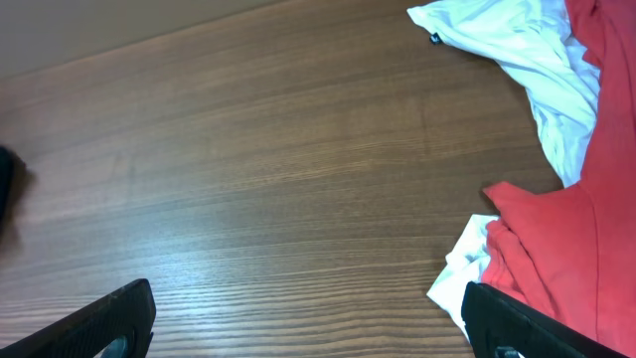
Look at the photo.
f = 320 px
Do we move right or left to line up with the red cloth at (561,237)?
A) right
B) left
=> A
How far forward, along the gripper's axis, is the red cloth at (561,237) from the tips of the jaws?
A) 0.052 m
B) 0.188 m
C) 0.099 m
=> B
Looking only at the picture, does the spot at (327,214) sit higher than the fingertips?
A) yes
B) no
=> A
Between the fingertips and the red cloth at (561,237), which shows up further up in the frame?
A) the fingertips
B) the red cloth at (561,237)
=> B
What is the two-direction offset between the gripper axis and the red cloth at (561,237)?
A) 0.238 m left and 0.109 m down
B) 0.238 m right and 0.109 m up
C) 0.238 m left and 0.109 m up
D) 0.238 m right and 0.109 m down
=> D
